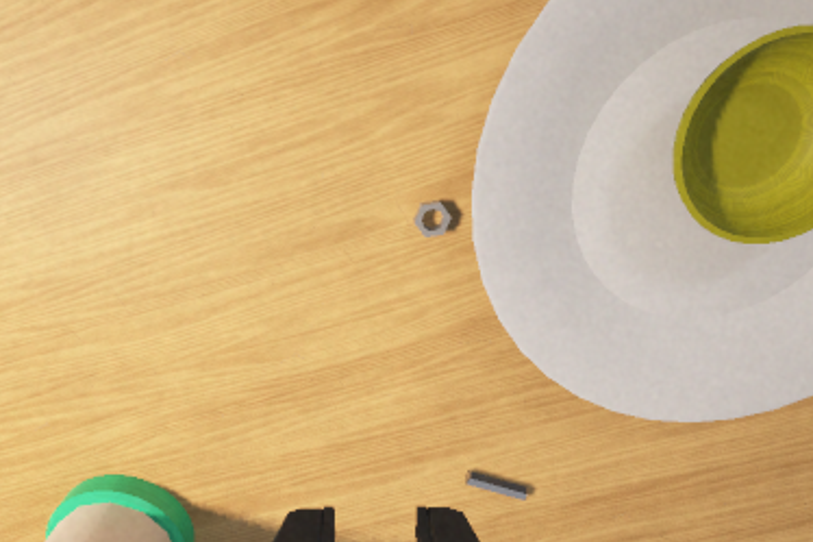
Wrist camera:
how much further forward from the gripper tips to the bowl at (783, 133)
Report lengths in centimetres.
23.4 cm or so.
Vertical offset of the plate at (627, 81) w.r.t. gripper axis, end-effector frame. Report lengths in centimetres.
Around 4.7 cm up, I think.
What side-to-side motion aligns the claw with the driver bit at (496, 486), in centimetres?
7.7 cm to the right to line up with the driver bit at (496, 486).
